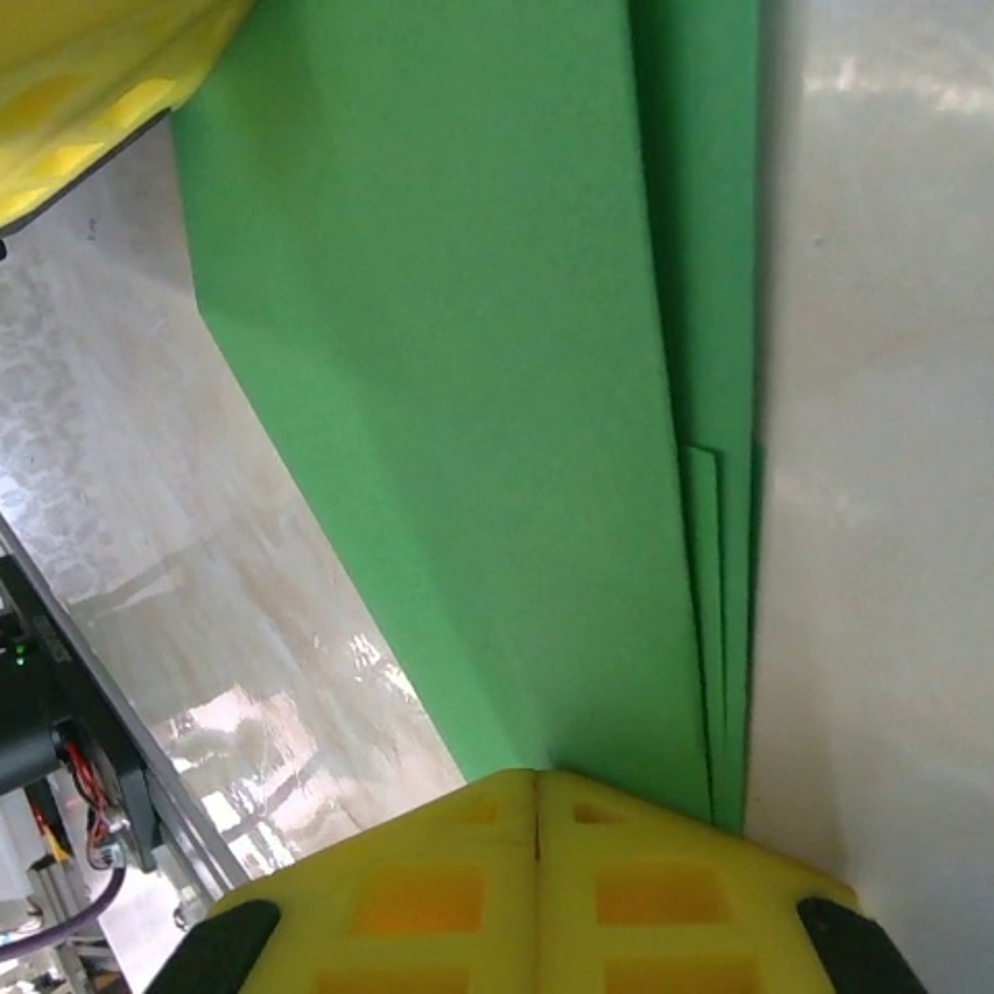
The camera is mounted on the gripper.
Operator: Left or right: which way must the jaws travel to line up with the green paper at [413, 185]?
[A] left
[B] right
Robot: [A]
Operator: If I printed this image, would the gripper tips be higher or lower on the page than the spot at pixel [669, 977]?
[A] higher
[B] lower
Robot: [A]
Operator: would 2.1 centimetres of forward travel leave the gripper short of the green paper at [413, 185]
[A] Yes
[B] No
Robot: [B]
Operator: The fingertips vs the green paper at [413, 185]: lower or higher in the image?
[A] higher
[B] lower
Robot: [B]
